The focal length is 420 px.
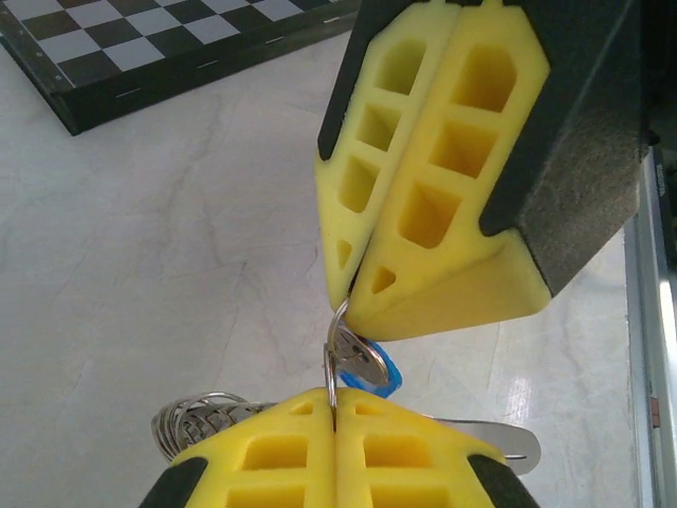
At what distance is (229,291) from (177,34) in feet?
0.872

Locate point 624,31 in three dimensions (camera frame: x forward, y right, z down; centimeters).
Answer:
(5.4, 3.8, -2.9)

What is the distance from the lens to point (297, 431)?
7.2 cm

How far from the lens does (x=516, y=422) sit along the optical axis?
0.845 ft

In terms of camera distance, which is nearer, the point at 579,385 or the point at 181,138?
the point at 579,385

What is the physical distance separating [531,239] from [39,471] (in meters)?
0.271

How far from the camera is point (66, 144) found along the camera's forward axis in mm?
353

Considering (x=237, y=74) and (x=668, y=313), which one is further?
(x=237, y=74)

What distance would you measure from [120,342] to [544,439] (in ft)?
0.892

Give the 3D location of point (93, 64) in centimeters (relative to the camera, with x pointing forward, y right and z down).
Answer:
(35.3, -20.5, -16.4)

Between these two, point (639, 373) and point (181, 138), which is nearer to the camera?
point (639, 373)

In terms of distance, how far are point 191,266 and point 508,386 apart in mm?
231

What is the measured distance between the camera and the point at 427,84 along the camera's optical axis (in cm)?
7.4

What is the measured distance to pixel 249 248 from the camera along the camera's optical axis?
0.311m

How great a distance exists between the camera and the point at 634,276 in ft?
1.092

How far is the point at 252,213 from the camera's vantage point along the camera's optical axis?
330 mm

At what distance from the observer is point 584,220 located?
74 millimetres

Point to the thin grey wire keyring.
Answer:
[332,359]
